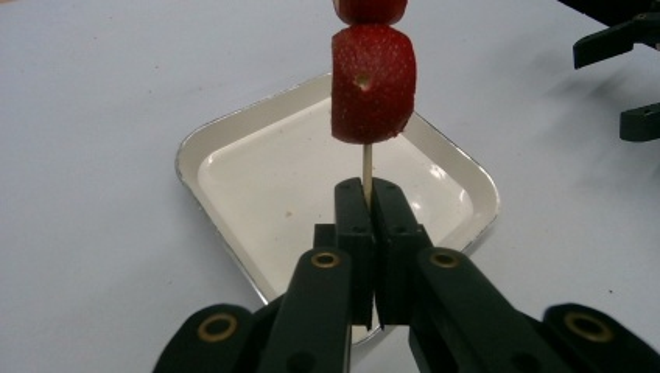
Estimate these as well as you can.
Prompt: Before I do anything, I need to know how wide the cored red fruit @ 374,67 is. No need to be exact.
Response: The span of the cored red fruit @ 374,67 from edge to edge is 2 cm.

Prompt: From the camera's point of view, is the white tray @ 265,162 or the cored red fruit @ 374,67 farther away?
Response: Between the cored red fruit @ 374,67 and the white tray @ 265,162, the object deeper in the scene is the white tray.

